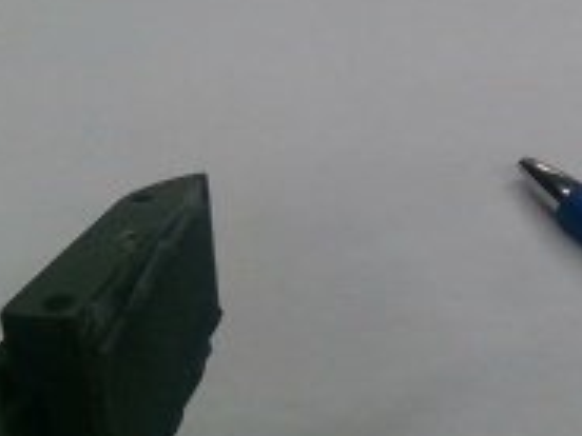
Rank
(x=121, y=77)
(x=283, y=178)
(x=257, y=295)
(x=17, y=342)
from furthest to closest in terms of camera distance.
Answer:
(x=121, y=77), (x=283, y=178), (x=257, y=295), (x=17, y=342)

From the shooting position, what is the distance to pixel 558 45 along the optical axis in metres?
0.207

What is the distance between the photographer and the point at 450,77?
20.0 cm

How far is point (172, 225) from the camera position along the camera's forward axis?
83 millimetres

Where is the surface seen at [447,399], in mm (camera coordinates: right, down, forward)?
(32, 38, 139)

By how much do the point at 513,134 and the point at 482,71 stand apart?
27 mm

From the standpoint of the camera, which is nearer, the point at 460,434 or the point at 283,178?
the point at 460,434

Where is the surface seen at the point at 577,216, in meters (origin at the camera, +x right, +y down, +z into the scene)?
(0.069, 0.000, 0.156)

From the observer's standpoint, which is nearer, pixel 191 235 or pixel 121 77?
pixel 191 235

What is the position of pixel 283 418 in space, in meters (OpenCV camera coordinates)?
(-0.001, 0.040, 0.140)

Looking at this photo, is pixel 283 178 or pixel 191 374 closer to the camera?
pixel 191 374

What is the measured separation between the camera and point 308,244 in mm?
166

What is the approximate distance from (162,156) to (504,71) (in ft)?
0.335

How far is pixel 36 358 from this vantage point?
0.223 ft

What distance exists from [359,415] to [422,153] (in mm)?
75

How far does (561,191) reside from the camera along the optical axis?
0.528 ft

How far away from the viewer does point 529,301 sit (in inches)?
5.97

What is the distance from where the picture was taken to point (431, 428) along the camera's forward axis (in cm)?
13.6

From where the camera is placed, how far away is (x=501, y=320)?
5.88 inches

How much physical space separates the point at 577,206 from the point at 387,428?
0.228ft

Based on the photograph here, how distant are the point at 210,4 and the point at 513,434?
0.162 m

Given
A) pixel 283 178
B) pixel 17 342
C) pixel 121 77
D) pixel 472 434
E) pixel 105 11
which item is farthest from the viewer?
pixel 105 11

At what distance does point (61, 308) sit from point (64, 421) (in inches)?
0.42
